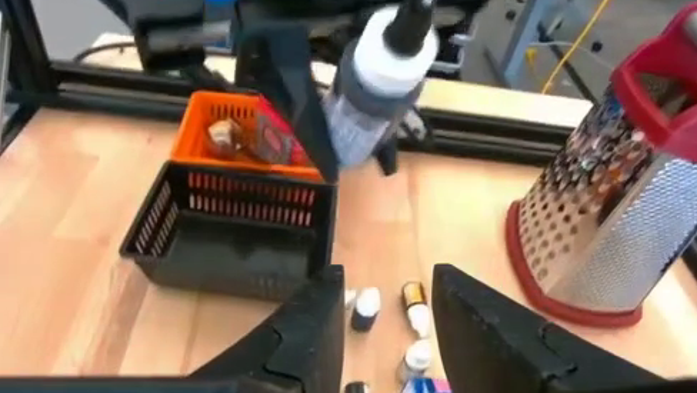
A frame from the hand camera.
What's the camera's distance to the spot at pixel (180, 239)?
(A) 10.0 inches
(B) 16.3 inches

B

Is the spot at pixel (53, 233) in front of the spot at pixel (477, 50), as seen from the camera?
(A) No
(B) Yes

B

What is the true 3D distance from the spot at pixel (619, 360) to the spot at pixel (477, 50)?
(A) 46.5 inches
(B) 185.3 inches
(C) 116.8 inches
(D) 73.7 inches

C

Is the spot at pixel (499, 90) nearer than 64 inches to the camera or not?
(A) No
(B) Yes

B

Is the spot at pixel (619, 360) more distant from the camera than 2 inches?
(A) No
(B) Yes

B

How far off is the spot at pixel (683, 160) from whoever took this picture?
(A) 6.0 inches
(B) 12.4 inches
(C) 25.7 inches

B

What is the depth value of the spot at pixel (189, 157)?
(A) 17.3 inches
(B) 9.2 inches

A

What is the direct line distance between the spot at pixel (180, 239) and the spot at pixel (499, 90)?
(A) 11.2 inches
(B) 20.1 inches
(C) 6.2 inches

B

